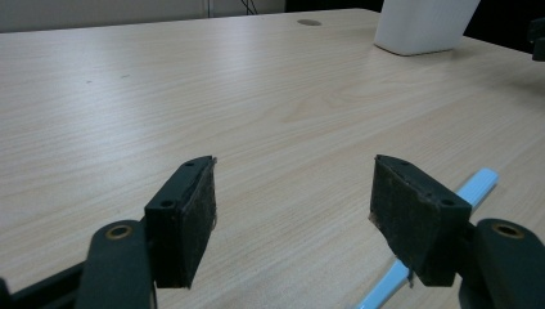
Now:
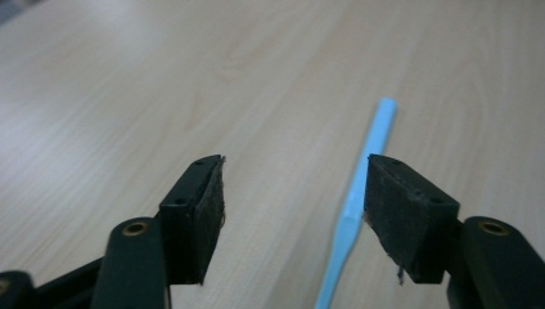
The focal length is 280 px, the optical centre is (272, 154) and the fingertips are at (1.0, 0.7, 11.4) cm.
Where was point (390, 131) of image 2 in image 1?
[482, 200]
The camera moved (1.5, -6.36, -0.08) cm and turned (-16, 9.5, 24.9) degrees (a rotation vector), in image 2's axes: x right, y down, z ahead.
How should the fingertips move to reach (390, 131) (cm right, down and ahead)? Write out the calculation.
In image 1: (482, 200)
Lens distortion: small
Corrected for the turn = (482, 200) rotated by (16, -9.5, -24.9) degrees = (407, 46)
Parallax in y = 46 - 131 = -85 px
Pixels from centre = 46 - 154 = -108 px
Depth = (focal length * move down - pixels from centre * move ahead) / parallax = (280 * (-6.36) - (-108) * (-0.08)) / (-85) = (-1780.8 - 8.64) / (-85) = -1789.44 / (-85) = 21.1 cm
Right of the camera = (x - centre x) * depth / focal length = (390 - 272) * 21.1 / 280 = 8.9 cm
Down from the camera = (y - centre y) * depth / focal length = (131 - 154) * 21.1 / 280 = -1.7 cm
Offset = (right, down, depth) - fingertips = (8.9, -1.7, 21.1) - (1.0, 0.7, 11.4) = (7.9, -2.4, 9.7) cm
Between the fingers? no
